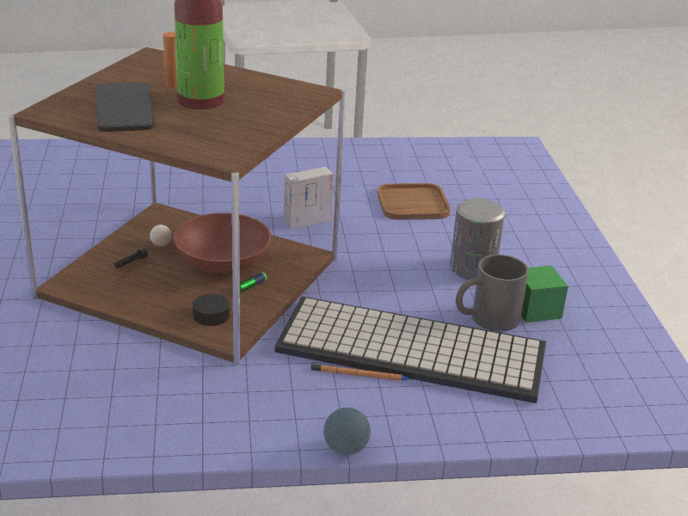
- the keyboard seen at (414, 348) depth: 1.40 m
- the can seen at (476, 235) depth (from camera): 1.55 m
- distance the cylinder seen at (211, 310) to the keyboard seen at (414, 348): 0.29 m
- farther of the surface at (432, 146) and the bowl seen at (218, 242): the surface at (432, 146)
